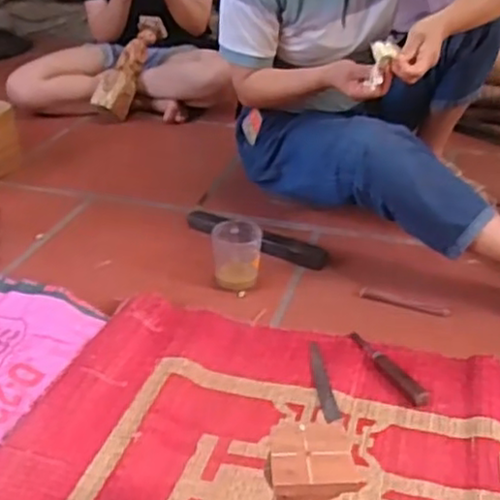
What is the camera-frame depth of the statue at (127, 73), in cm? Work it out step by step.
Edges: (153, 16), (105, 114)
True size across the view: about 30.1 cm
Size in pixels = sqrt((153 - 105)^2 + (114 - 16)^2) = 109 px
Focal length: about 690 px
Distance = focal length * true size / size in pixels = 690 * 30.1 / 109 = 190.5 cm
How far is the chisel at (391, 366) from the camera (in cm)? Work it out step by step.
Edges: (353, 332), (426, 404)
True size across the view: about 14.8 cm
Size in pixels = sqrt((426 - 353)^2 + (404 - 332)^2) = 103 px
Distance = focal length * true size / size in pixels = 690 * 14.8 / 103 = 99.1 cm
